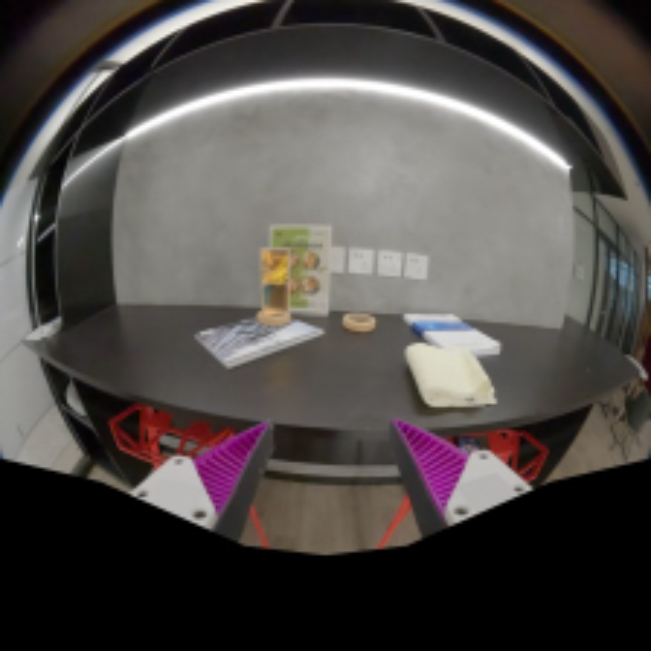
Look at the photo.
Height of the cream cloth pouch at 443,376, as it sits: 4.6 centimetres
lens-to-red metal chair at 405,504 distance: 66.6 centimetres
